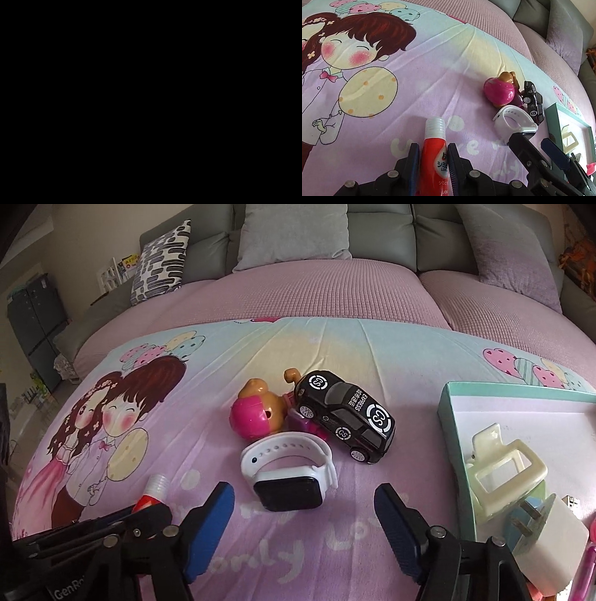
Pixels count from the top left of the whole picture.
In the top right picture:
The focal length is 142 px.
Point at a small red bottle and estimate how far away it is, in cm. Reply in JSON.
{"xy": [433, 167], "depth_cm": 10.2}
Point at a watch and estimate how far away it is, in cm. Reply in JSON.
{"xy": [512, 117], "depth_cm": 17.3}
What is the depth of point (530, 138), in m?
0.142
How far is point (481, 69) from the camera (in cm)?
19.8
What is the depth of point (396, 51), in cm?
16.6
